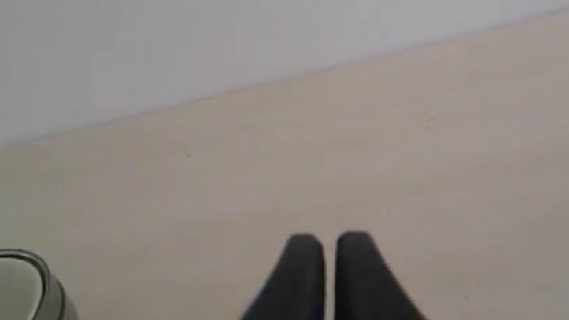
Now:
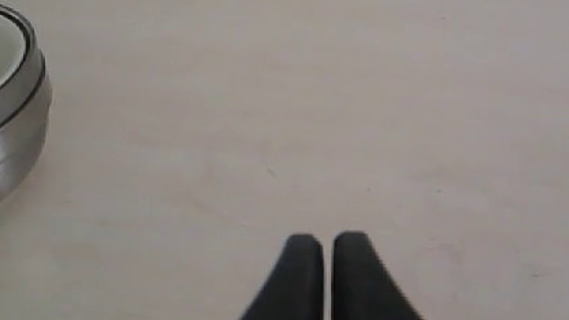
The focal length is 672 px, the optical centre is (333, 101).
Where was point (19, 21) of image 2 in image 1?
[31, 258]
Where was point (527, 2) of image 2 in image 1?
[500, 82]
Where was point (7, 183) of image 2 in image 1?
out of view
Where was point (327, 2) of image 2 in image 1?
[317, 141]
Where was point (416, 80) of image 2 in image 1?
[417, 191]
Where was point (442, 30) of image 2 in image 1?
[429, 135]
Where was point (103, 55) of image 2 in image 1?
[123, 259]
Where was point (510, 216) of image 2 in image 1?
[540, 303]
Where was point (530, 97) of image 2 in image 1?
[527, 175]
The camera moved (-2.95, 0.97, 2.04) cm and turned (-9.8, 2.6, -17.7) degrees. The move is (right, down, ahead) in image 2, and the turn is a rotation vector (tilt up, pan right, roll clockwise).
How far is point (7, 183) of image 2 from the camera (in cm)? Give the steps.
Match in image 1: out of view, so can't triangulate
Depth by eye ~ 34.8 cm
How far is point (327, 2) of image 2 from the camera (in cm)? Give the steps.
Match in image 1: (317, 141)
Lens distortion: small
Corrected for the turn = (317, 141) rotated by (9.8, -2.6, 17.7) degrees = (293, 16)
Shift in x = 293 - 327 = -34 px
Pixels from centre = 293 - 333 = -40 px
Depth = (focal length * move right - pixels from centre * move ahead) / shift = (672 * (-2.95) - (-40) * 2.04) / (-34) = (-1982.4 - (-81.6)) / (-34) = -1900.8 / (-34) = 55.9 cm
